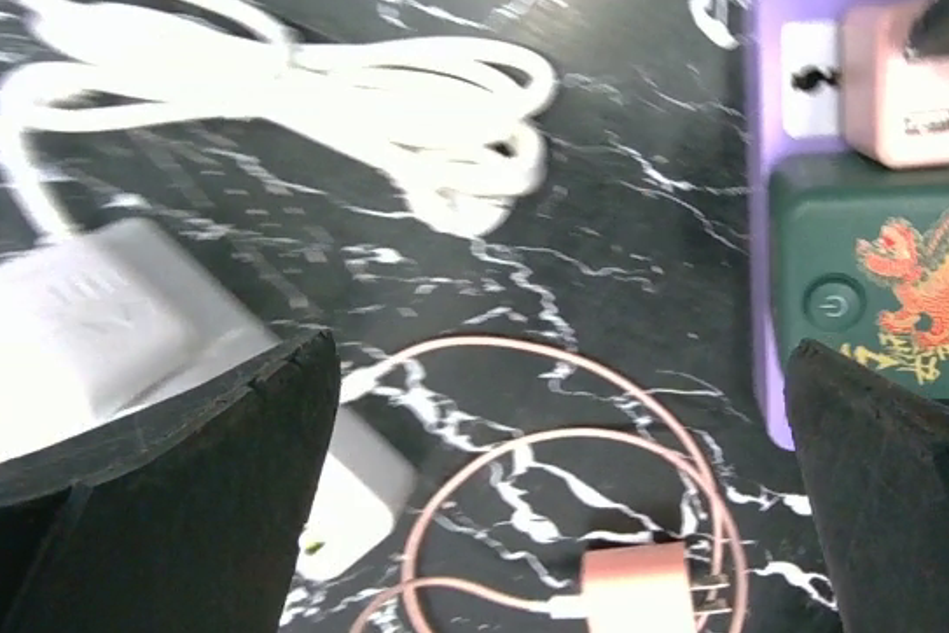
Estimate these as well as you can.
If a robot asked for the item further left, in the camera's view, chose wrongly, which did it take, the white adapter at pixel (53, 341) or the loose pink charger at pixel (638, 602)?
the loose pink charger
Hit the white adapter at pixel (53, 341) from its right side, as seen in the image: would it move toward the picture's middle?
no
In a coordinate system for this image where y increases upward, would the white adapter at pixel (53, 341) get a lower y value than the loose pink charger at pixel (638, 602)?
no
